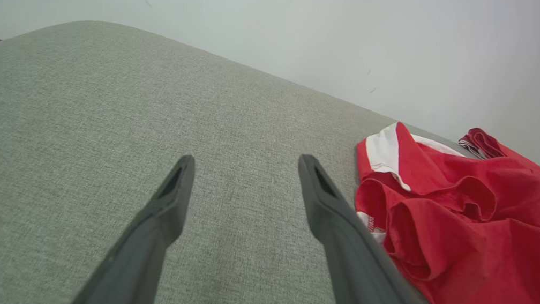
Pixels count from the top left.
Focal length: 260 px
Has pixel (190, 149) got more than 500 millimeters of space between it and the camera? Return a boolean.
false
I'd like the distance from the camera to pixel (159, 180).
179 millimeters
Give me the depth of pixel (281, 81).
414 millimeters
